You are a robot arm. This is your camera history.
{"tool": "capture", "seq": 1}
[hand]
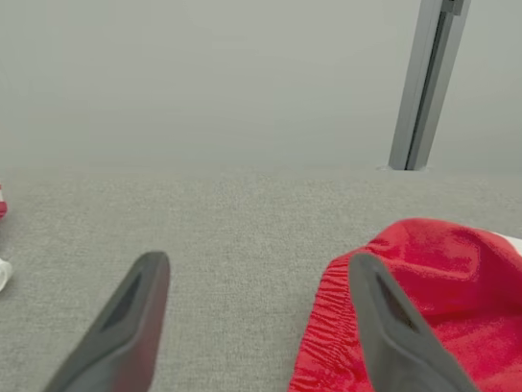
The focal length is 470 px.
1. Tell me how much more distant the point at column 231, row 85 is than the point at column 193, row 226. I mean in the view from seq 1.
35.9 cm.
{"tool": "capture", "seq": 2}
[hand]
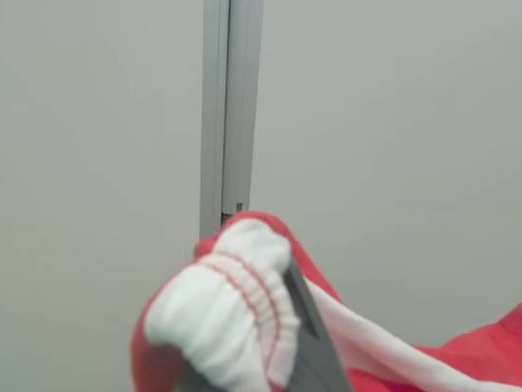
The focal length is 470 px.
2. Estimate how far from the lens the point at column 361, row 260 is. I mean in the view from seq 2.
71.5 cm.
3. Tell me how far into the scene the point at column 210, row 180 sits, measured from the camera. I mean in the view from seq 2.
57.7 cm.
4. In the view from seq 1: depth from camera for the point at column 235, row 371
21.4 cm.
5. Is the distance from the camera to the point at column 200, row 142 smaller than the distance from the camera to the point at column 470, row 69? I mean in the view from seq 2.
Yes.
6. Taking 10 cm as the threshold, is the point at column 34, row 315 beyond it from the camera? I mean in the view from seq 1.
Yes.
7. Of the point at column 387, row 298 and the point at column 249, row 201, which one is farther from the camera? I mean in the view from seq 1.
The point at column 249, row 201.
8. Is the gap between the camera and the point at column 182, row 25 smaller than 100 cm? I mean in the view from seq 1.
Yes.
